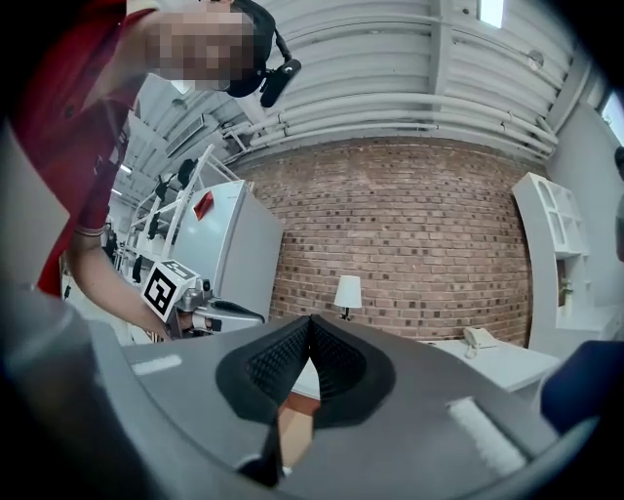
Which one is more distant from the lens: the point at [350, 127] or the point at [252, 296]?
[A] the point at [252, 296] [B] the point at [350, 127]
[B] the point at [350, 127]
Which one is more distant from the lens: the point at [362, 286] or the point at [326, 119]?
[A] the point at [362, 286] [B] the point at [326, 119]
[B] the point at [326, 119]
Which one is more distant from the lens: the point at [317, 154] or the point at [446, 250]?
[A] the point at [446, 250] [B] the point at [317, 154]
[B] the point at [317, 154]
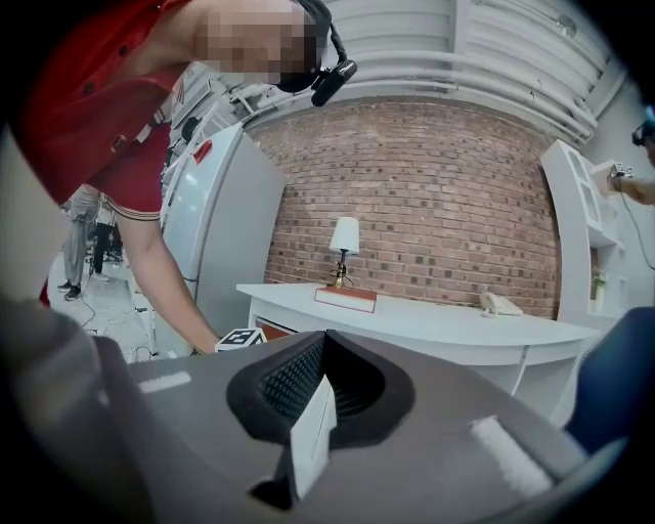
Which one is more distant from the lens: the point at [324, 203] or the point at [390, 221]?
[A] the point at [324, 203] [B] the point at [390, 221]
[A] the point at [324, 203]
Which one is more distant from the lens: the point at [255, 133] or the point at [424, 279]?
[A] the point at [255, 133] [B] the point at [424, 279]
[A] the point at [255, 133]
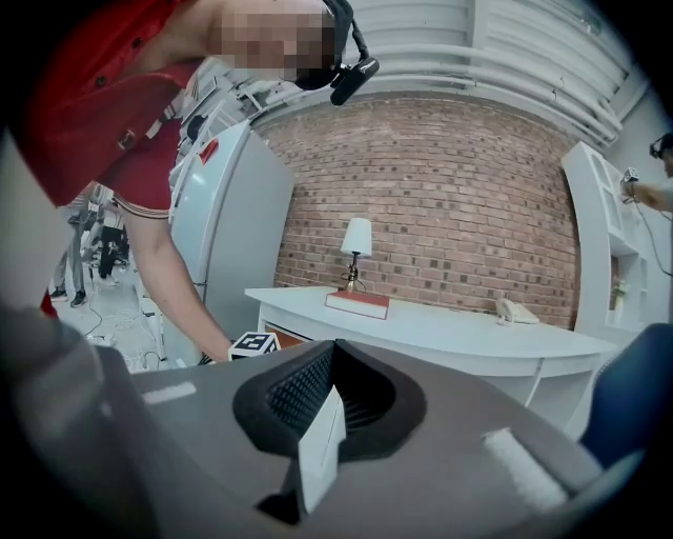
Which one is more distant from the lens: the point at [306, 323] or the point at [367, 176]?
[A] the point at [367, 176] [B] the point at [306, 323]
[A] the point at [367, 176]
Which one is more distant from the lens: the point at [286, 326] or the point at [474, 280]?
[A] the point at [474, 280] [B] the point at [286, 326]
[A] the point at [474, 280]
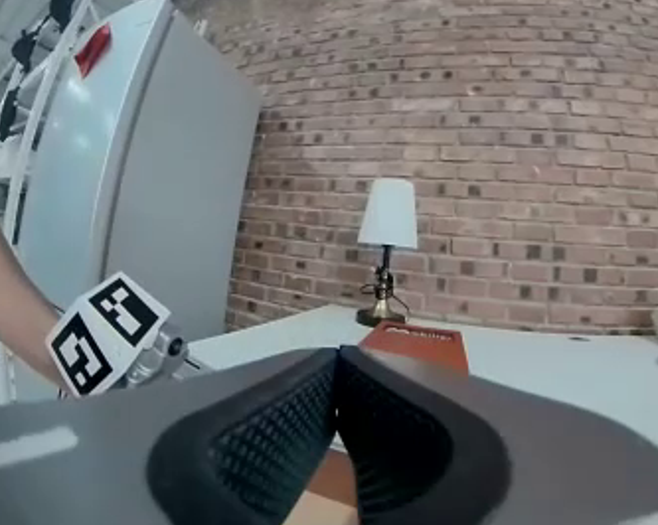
Which one is more distant from the lens: the point at [159, 40] or the point at [311, 160]?
[A] the point at [159, 40] [B] the point at [311, 160]
[B] the point at [311, 160]
Which one is more distant from the lens: the point at [491, 172] or the point at [293, 229]?
[A] the point at [293, 229] [B] the point at [491, 172]
[A] the point at [293, 229]
